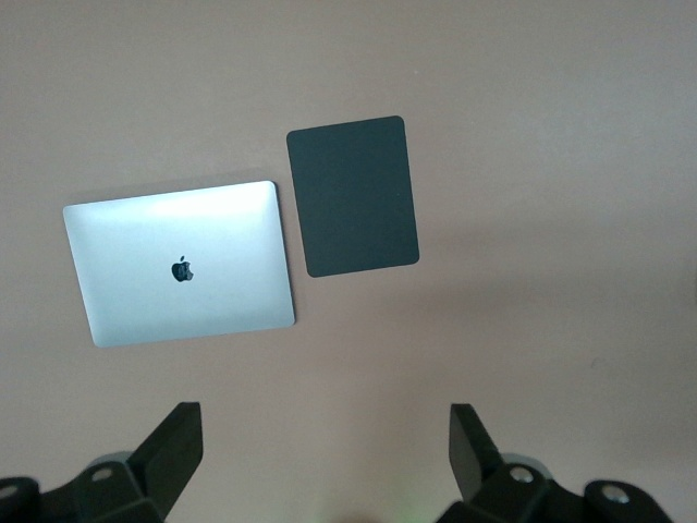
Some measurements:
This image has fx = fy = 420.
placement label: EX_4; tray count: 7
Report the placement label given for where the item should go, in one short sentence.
The placement label is EX_4.
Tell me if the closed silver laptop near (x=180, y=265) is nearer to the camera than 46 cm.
No
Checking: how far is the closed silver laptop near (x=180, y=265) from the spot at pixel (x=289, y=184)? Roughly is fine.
Approximately 20 cm
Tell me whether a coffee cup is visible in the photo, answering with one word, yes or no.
No
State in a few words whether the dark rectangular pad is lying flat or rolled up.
Lying flat
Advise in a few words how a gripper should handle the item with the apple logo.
Grip gently by the edges, keep level
